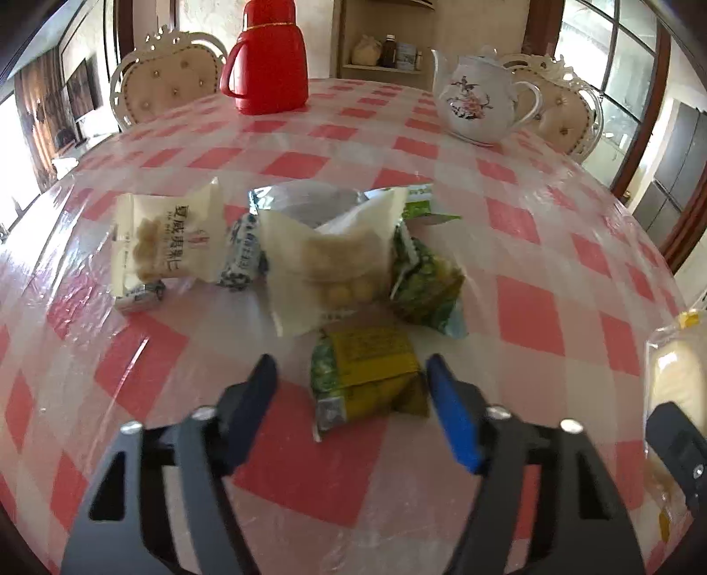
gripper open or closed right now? Open, fingers apart.
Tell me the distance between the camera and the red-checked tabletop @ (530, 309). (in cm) Around 15.8 centimetres.
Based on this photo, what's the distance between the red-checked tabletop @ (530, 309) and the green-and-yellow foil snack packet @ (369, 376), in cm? Around 12.9 centimetres.
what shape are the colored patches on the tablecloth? They're squarish checks that look like diamonds from this angle.
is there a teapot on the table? Yes, a white one.
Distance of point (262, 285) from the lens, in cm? Around 15.5 centimetres.
